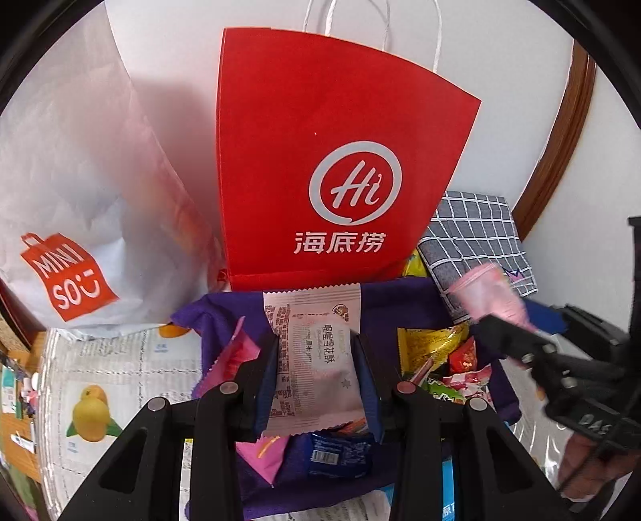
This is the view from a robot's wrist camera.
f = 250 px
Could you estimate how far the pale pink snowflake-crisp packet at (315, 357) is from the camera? 0.106 m
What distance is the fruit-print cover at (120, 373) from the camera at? 0.186 m
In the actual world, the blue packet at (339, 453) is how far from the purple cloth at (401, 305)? 0.203 m
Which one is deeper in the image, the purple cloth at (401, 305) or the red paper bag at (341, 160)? The purple cloth
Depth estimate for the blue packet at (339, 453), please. 0.160 m
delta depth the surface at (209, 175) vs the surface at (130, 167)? 0.131 m
